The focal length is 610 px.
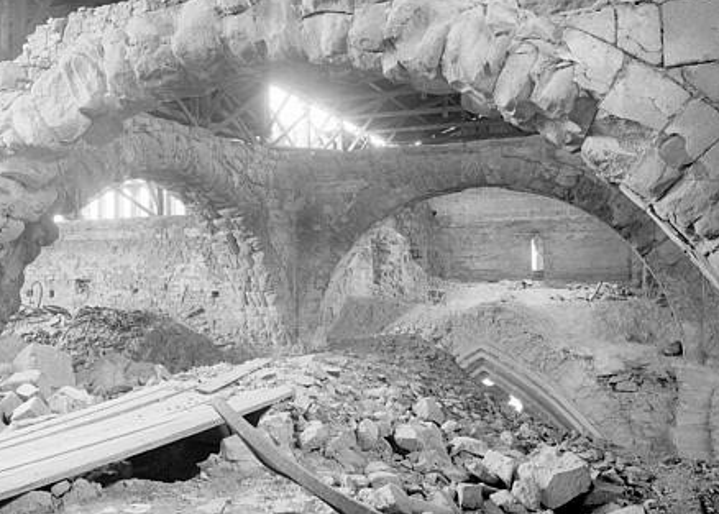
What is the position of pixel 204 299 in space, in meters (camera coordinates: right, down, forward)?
(-2.30, 0.62, 8.95)

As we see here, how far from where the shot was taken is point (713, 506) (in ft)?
14.0

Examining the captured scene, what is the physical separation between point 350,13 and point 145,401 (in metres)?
2.62

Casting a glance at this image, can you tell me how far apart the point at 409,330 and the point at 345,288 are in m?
1.40

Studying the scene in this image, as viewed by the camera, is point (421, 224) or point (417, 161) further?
point (421, 224)

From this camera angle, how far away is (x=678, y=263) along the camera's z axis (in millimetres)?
7095

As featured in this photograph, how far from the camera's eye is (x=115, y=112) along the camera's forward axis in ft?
13.3

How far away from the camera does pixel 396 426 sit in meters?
3.91

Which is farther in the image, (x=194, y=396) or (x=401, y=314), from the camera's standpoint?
(x=401, y=314)

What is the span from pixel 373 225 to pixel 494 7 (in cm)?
550

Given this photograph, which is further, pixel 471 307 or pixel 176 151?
pixel 471 307

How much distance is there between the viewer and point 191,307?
9.14 metres

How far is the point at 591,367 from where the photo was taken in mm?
8583

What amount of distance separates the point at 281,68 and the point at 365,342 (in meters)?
4.78

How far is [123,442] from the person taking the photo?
2916mm

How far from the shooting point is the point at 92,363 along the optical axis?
6.86 metres

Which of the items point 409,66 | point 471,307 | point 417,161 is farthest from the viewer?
point 471,307

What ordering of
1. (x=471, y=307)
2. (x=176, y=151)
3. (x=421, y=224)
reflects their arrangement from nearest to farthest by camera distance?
1. (x=176, y=151)
2. (x=471, y=307)
3. (x=421, y=224)

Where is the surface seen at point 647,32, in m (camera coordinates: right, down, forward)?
(1.19, -0.93, 2.59)

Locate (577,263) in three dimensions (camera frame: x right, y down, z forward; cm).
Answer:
(481, 13, 1399)

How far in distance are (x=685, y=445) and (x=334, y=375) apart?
462 centimetres

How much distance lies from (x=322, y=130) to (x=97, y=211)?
705 cm

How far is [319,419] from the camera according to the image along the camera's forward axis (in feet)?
12.2
